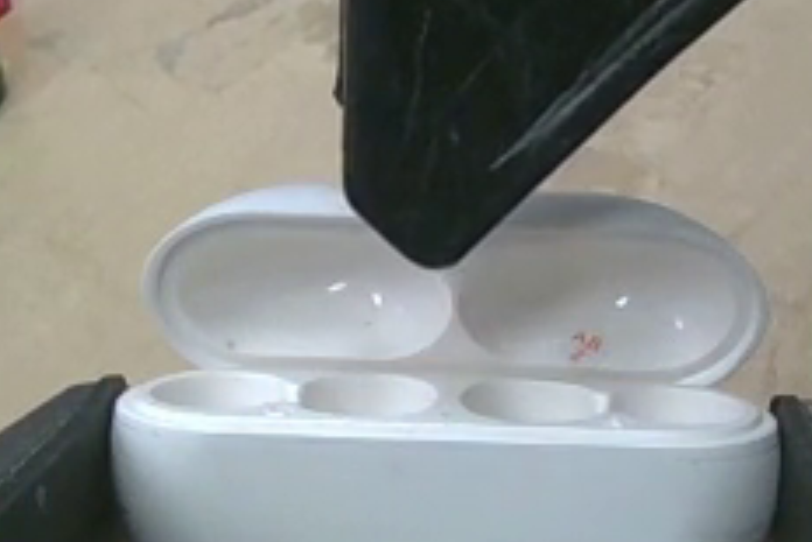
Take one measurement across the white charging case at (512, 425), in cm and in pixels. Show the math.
Actual span ≈ 6.3 cm
Endpoints: (118, 411), (775, 435)
Span in pixels = √((775 - 118)² + (435 - 411)²) = 657 px
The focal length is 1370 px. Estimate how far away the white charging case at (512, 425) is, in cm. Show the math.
Depth = focal length · actual span / span in pixels = 1370 · 6.3 / 657 = 13.1 cm
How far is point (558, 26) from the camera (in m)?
0.12
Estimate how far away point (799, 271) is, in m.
0.41
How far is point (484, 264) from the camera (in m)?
0.14
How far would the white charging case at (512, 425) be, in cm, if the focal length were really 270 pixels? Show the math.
Depth = focal length · actual span / span in pixels = 270 · 6.3 / 657 = 2.6 cm
